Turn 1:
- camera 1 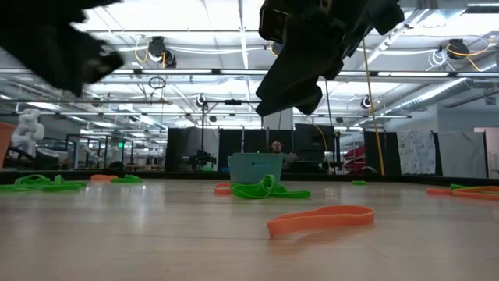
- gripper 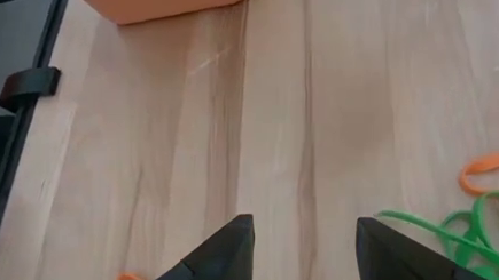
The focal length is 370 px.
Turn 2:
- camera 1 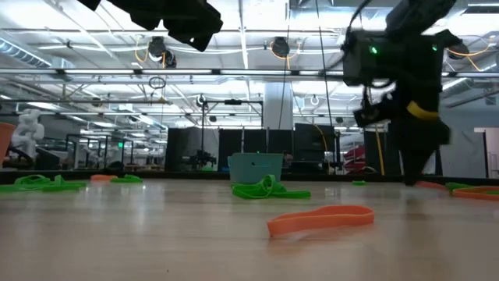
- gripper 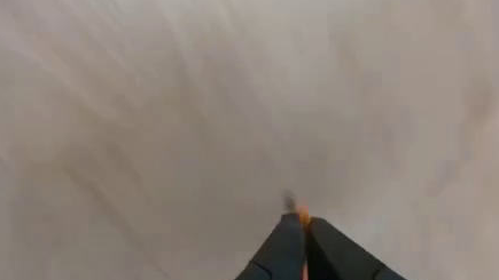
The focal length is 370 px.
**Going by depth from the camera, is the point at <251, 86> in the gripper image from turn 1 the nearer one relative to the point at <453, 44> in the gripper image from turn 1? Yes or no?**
No

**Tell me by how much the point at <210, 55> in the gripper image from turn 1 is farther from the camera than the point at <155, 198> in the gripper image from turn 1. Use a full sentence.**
Measured from the camera, the point at <210, 55> in the gripper image from turn 1 sits behind the point at <155, 198> in the gripper image from turn 1 by 3.9 centimeters.

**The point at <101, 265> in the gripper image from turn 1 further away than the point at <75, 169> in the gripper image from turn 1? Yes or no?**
No

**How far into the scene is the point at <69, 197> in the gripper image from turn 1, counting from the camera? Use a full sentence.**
The point at <69, 197> in the gripper image from turn 1 appears at a camera distance of 26.5 centimeters.

